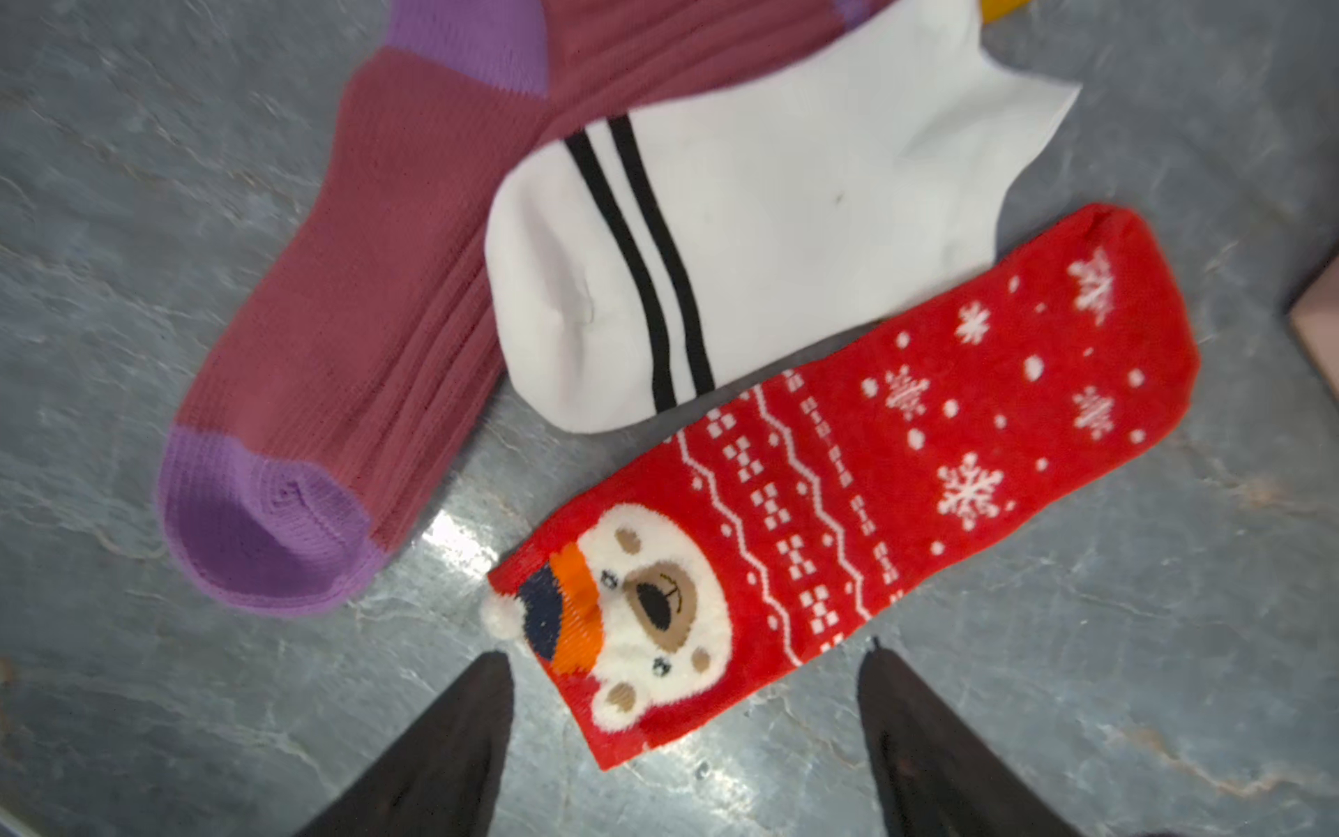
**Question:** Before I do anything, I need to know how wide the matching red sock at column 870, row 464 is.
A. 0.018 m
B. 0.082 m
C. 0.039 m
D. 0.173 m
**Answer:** B

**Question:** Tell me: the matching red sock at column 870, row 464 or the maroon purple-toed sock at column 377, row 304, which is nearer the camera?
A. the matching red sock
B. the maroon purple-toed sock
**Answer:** B

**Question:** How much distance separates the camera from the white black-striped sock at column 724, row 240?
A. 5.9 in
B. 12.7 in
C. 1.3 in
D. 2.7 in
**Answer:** A

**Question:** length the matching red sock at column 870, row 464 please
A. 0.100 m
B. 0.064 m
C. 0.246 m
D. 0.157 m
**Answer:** C

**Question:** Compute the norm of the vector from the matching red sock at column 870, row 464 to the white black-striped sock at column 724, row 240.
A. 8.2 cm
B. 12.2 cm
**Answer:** A

